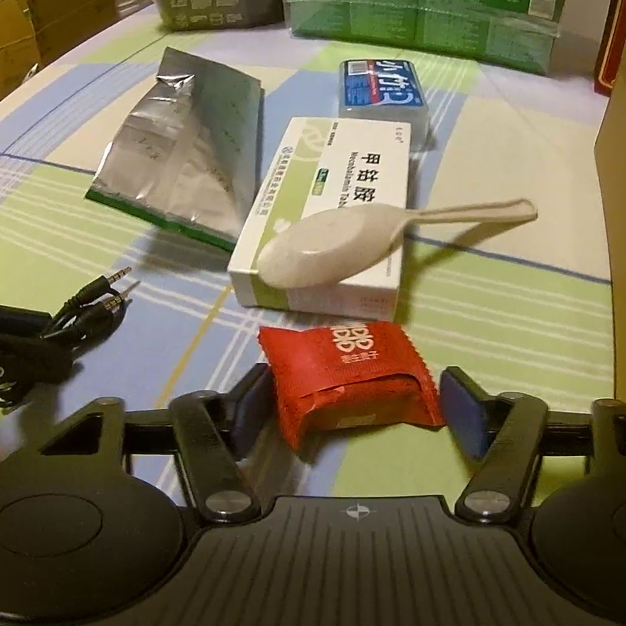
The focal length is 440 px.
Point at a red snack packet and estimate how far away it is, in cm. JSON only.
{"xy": [353, 369], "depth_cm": 14.2}
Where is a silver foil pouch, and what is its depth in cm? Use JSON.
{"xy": [188, 151], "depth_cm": 20.2}
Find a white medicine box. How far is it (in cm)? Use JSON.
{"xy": [335, 165], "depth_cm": 22.0}
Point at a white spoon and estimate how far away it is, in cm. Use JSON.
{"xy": [335, 243], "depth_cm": 17.6}
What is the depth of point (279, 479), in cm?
14.2
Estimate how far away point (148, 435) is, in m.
0.082
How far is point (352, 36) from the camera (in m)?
0.393
